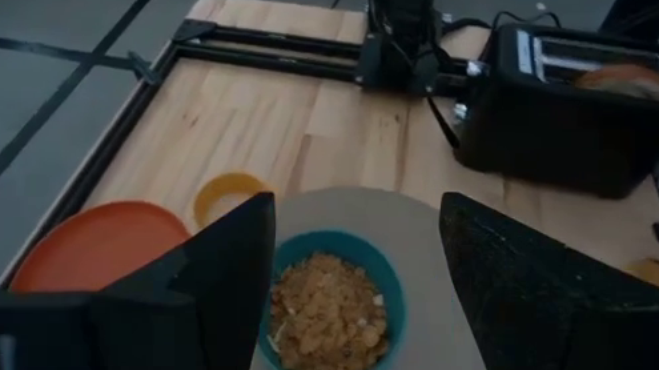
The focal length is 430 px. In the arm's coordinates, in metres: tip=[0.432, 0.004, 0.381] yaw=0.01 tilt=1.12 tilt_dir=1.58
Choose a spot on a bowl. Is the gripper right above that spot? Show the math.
Bowl: pixel (330, 302)
Where the gripper would land: below the picture
Error right in the picture ≈ -0.005 m
Error up in the picture ≈ 0.116 m
Picture right, in the arm's axes = (cos(yaw), sin(yaw)) = (cos(0.01), sin(0.01)) = (1.000, 0.010)
Picture up, in the arm's axes = (-sin(yaw), cos(yaw)) = (-0.010, 1.000)
Move = error right · picture right + error up · picture up = -0.005 · (1.000, 0.010) + 0.116 · (-0.010, 1.000) = (-0.006, 0.116) m
Goal = tip + move = (0.432, 0.004) + (-0.006, 0.116) = (0.426, 0.120) m
Distance to move = √((-0.006)² + 0.116²) = 0.116 m
Lined up (within 0.02 m)? 0.116 ≥ 0.02, so no
